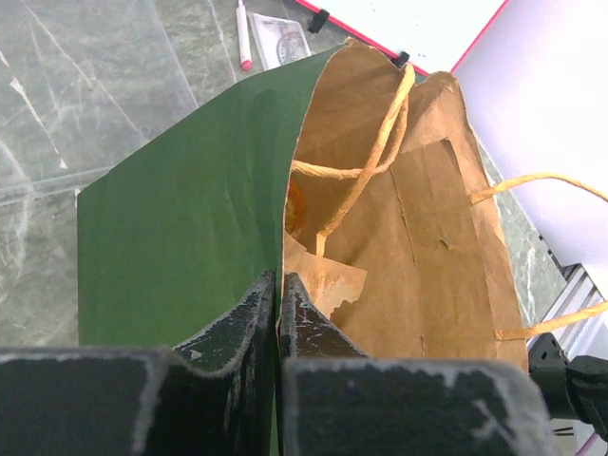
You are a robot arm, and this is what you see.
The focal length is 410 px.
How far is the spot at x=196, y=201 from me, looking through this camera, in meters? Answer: 0.196 m
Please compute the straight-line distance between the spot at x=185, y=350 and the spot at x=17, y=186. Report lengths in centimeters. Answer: 34.4 cm
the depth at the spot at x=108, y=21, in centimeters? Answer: 43.2 cm
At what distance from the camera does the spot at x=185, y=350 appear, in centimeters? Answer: 8.0 cm
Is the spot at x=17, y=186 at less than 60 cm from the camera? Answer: yes
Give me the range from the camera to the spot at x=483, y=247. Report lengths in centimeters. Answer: 22.1 cm
